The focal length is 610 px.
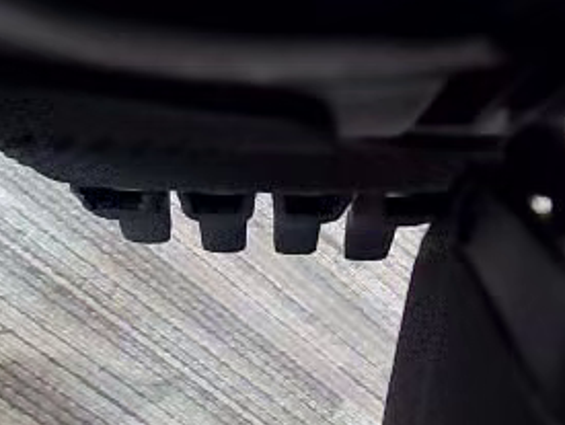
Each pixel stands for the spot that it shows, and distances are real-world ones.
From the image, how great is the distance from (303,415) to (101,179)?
1.438 ft

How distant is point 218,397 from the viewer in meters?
0.457

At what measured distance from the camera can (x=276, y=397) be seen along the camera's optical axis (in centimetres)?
47.5

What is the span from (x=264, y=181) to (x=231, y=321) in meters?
0.417

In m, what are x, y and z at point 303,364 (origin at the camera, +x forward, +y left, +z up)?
(0.492, -0.017, -0.126)

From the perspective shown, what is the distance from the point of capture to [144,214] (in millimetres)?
117

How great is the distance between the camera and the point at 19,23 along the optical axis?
0.157 feet

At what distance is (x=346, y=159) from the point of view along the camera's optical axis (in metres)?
0.063

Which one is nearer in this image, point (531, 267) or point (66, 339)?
point (531, 267)

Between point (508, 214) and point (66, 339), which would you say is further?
point (66, 339)

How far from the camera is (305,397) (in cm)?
48.5

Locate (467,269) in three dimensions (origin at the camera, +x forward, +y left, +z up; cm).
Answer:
(5.8, -1.8, -0.6)

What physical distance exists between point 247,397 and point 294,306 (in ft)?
0.281

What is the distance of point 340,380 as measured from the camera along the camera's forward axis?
19.74 inches

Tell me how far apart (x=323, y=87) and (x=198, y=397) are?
1.423 ft

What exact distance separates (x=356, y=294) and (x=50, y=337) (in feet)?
0.836

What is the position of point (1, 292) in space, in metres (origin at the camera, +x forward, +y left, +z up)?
(0.420, 0.197, -0.056)

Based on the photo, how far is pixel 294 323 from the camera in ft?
1.642

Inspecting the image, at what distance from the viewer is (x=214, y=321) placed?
18.64 inches

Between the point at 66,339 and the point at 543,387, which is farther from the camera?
the point at 66,339
